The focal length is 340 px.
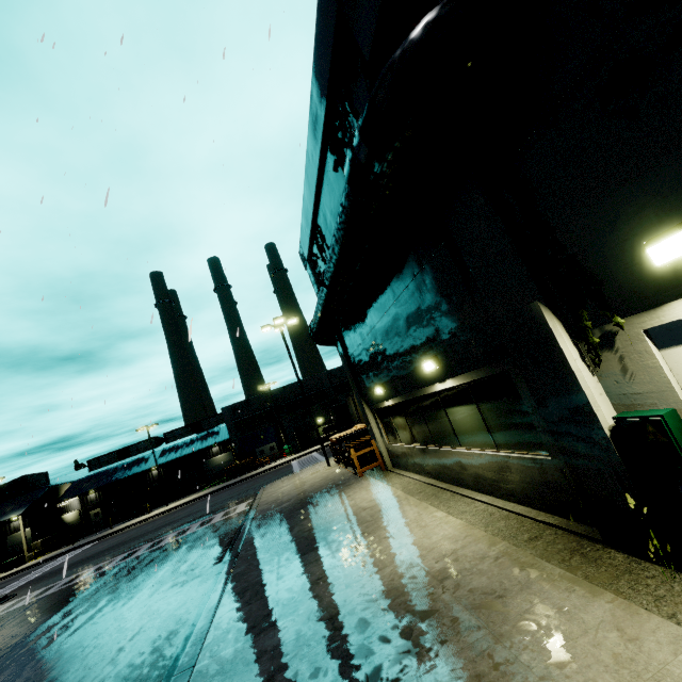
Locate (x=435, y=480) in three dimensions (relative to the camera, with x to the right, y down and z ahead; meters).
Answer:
(2.83, 4.17, 10.22)

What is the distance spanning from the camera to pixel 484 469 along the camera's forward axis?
289 inches

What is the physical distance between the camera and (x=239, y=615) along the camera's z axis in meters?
6.30

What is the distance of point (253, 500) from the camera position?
2097 cm

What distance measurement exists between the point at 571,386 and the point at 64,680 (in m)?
11.1

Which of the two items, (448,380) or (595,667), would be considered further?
(448,380)

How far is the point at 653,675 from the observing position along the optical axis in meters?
2.67

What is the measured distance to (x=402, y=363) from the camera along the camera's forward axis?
979cm

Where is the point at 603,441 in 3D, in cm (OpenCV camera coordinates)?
(317, 121, 411)

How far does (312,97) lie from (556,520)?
432 inches

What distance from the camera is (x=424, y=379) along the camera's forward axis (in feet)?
28.7

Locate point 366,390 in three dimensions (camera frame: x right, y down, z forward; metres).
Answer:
(1.06, 2.09, 14.41)

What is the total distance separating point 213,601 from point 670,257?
9.51m

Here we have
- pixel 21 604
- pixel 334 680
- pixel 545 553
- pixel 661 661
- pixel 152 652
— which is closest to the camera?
pixel 661 661

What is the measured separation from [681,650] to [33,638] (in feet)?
53.0

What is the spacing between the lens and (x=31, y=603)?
637 inches

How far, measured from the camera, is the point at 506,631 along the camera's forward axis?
362cm

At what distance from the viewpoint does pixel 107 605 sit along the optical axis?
36.4 feet

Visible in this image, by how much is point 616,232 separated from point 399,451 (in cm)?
1065

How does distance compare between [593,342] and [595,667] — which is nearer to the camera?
[595,667]

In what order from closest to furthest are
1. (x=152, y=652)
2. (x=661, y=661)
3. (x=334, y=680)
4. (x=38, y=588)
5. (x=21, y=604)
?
1. (x=661, y=661)
2. (x=334, y=680)
3. (x=152, y=652)
4. (x=21, y=604)
5. (x=38, y=588)

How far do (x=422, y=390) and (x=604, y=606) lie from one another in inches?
228

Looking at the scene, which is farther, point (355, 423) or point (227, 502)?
point (355, 423)
